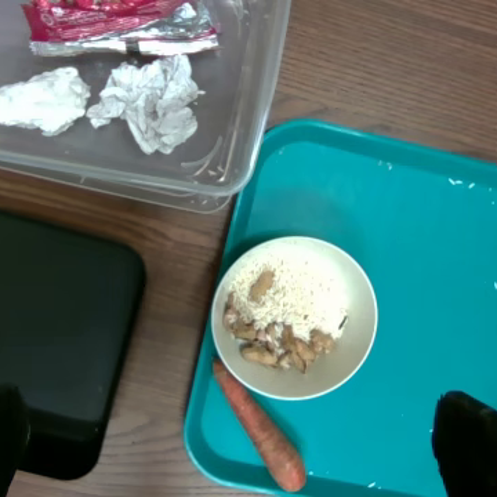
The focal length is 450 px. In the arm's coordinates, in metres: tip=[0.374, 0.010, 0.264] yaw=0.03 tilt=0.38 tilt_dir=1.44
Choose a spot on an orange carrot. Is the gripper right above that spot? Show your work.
Orange carrot: pixel (283, 463)
Going straight down, the gripper lands at: (209, 265)
Offset right in the picture: about 0.059 m
Offset up in the picture: about -0.153 m
Picture right, in the arm's axes = (cos(yaw), sin(yaw)) = (cos(0.03), sin(0.03)) = (1.000, 0.030)
Picture up, in the arm's axes = (-sin(yaw), cos(yaw)) = (-0.030, 1.000)
Move = offset right * picture right + offset up * picture up = 0.059 * (1.000, 0.030) + (-0.153) * (-0.030, 1.000) = (0.064, -0.151) m
New position = tip + move = (0.374, 0.010) + (0.064, -0.151) = (0.438, -0.141) m
Distance to move = sqrt(0.064^2 + (-0.151)^2) = 0.164 m
Lined up (within 0.02 m)? 0.164 >= 0.02, so no
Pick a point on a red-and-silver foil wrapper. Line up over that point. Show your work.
Red-and-silver foil wrapper: pixel (180, 33)
Going straight down, the gripper lands at: (209, 265)
Offset right in the picture: about -0.022 m
Offset up in the picture: about 0.166 m
Picture right, in the arm's axes = (cos(yaw), sin(yaw)) = (cos(0.03), sin(0.03)) = (1.000, 0.030)
Picture up, in the arm's axes = (-sin(yaw), cos(yaw)) = (-0.030, 1.000)
Move = offset right * picture right + offset up * picture up = -0.022 * (1.000, 0.030) + 0.166 * (-0.030, 1.000) = (-0.027, 0.165) m
New position = tip + move = (0.374, 0.010) + (-0.027, 0.165) = (0.347, 0.175) m
Distance to move = sqrt((-0.027)^2 + 0.165^2) = 0.167 m
Lined up to begin with (within 0.02 m)? 0.167 >= 0.02, so no
